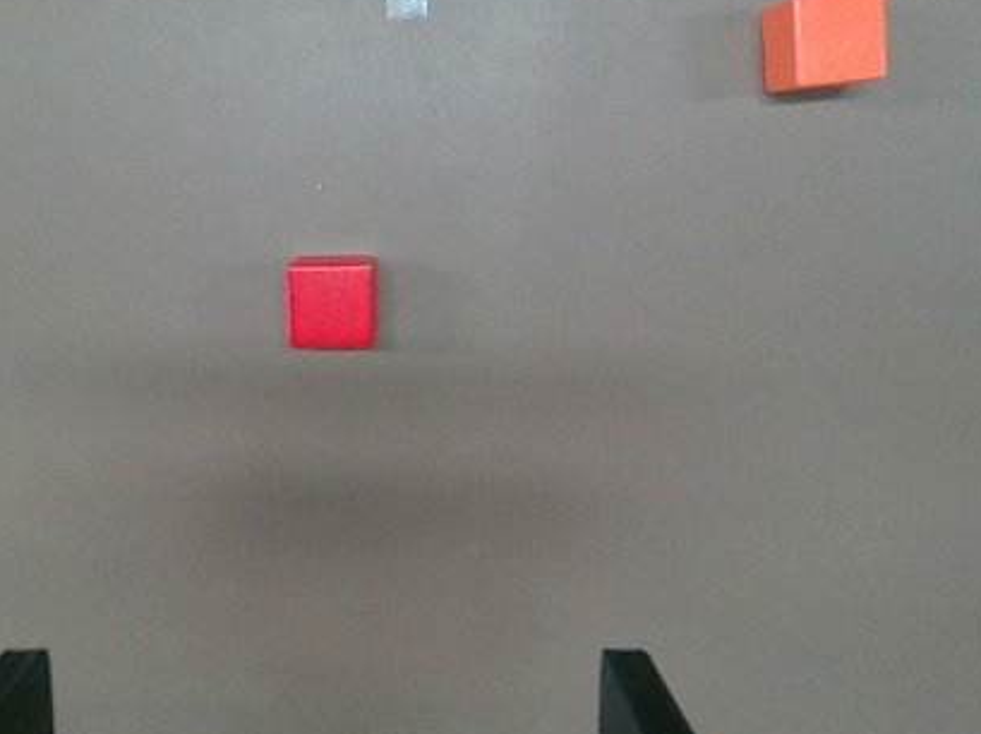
> Before I do anything, I need to know how wide the red block near (334,291) is. Answer in cm.
Approximately 5.0 cm
